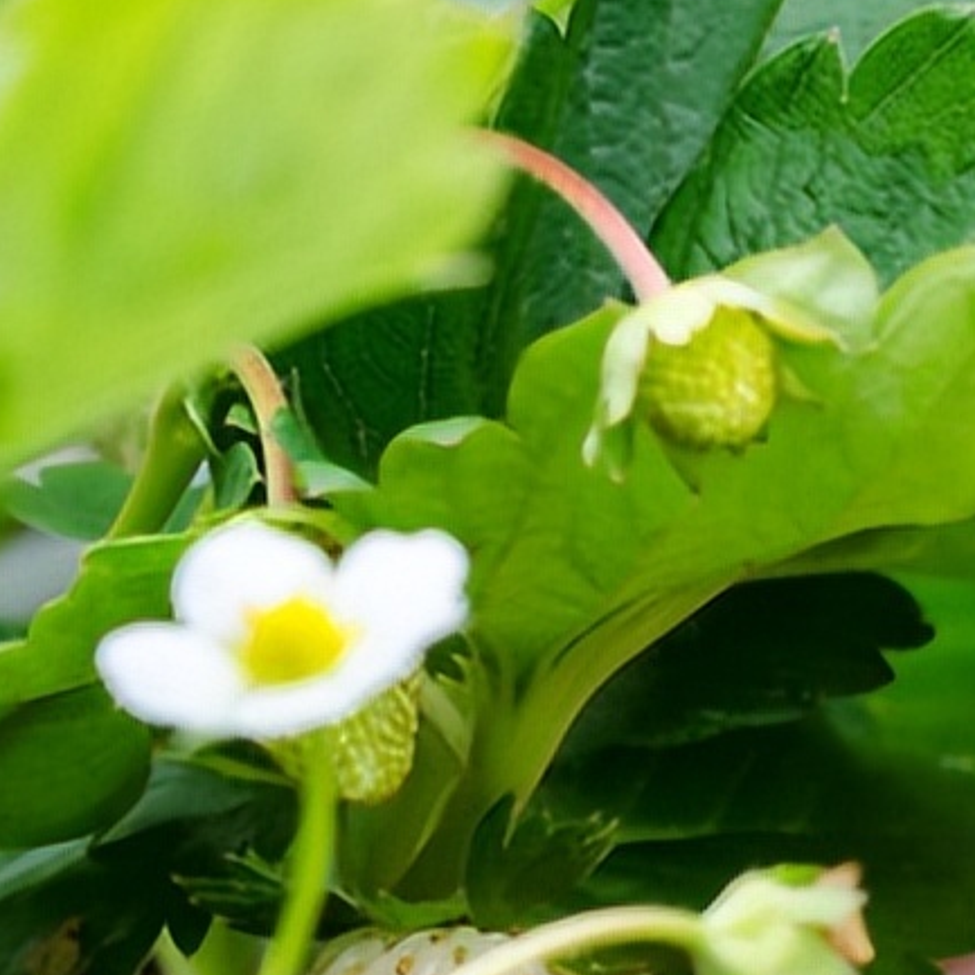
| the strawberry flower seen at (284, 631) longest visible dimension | 1.0 inches |
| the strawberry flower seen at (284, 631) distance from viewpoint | 10.1 inches |
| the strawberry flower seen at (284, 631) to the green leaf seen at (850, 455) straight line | 2.3 inches |
